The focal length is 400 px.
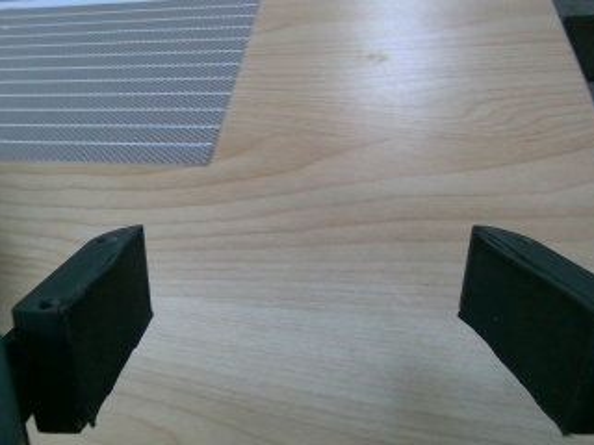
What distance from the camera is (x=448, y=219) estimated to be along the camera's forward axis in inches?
6.31

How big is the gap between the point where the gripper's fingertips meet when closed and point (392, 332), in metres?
0.05

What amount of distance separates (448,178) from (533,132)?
0.05 m

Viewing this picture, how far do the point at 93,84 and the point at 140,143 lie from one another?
6.7 centimetres

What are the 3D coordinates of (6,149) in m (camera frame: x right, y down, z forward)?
(-0.155, -0.039, 0.205)

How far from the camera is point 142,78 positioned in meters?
0.23

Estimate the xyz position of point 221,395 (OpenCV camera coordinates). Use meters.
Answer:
(-0.025, 0.056, 0.130)

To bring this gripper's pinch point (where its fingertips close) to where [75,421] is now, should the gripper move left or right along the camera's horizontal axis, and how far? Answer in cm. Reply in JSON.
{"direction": "left", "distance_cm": 3.8}

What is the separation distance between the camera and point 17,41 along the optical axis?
26.4cm

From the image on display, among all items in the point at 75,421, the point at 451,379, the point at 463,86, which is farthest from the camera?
the point at 463,86

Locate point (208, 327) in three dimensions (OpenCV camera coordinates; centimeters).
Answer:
(-3.2, 3.8, 14.3)

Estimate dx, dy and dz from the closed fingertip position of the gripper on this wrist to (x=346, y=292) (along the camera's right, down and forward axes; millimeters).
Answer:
(16, 19, 34)

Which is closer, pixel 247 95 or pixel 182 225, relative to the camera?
pixel 182 225

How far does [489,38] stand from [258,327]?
19.4cm

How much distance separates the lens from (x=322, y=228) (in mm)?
162

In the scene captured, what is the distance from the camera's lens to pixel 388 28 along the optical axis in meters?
0.23

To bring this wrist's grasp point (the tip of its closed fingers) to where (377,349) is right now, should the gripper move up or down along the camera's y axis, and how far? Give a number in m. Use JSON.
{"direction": "down", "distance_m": 0.036}

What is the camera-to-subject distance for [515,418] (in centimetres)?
12.1

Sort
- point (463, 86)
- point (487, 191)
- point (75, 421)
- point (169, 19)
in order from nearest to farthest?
point (75, 421)
point (487, 191)
point (463, 86)
point (169, 19)

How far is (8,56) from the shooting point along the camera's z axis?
0.26 meters

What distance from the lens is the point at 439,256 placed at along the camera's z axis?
15.2 cm

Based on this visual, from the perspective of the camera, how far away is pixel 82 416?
0.212 ft

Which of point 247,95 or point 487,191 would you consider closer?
point 487,191

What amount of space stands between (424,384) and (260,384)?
51mm

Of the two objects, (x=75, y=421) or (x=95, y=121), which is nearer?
(x=75, y=421)

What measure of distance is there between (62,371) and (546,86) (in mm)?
223

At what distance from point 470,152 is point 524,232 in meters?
0.04
